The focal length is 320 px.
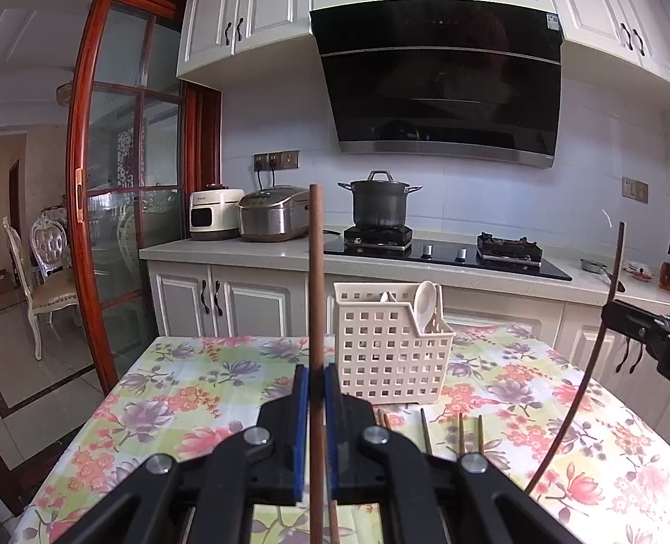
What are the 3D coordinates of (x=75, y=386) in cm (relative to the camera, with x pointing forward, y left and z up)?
(139.2, 162.8, -68.5)

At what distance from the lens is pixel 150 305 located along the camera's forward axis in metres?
1.430

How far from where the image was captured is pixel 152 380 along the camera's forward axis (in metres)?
0.415

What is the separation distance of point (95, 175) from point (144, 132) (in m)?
0.358

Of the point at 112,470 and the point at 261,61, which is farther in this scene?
the point at 261,61

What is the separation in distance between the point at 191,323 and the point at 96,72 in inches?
48.53

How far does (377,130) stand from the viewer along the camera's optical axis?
1188mm

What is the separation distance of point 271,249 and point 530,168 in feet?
3.663

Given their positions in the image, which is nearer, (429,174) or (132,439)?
(132,439)

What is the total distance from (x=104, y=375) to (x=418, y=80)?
1773 millimetres

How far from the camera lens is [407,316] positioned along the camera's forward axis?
1.170 ft

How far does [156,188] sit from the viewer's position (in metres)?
1.389

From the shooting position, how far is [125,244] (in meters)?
1.249

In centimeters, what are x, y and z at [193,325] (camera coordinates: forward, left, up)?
(116.0, 56.1, -20.6)

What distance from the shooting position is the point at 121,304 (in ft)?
4.094

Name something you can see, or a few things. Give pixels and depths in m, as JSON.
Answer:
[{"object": "pale spoon", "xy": [426, 299], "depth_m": 0.430}, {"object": "white slotted basket", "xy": [384, 354], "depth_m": 0.367}, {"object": "dark pot", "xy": [380, 205], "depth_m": 1.030}, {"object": "black range hood", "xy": [441, 87], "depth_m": 0.980}, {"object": "table", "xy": [174, 411], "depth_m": 0.353}]

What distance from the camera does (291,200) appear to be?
1.203 meters

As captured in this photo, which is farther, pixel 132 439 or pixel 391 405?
pixel 391 405
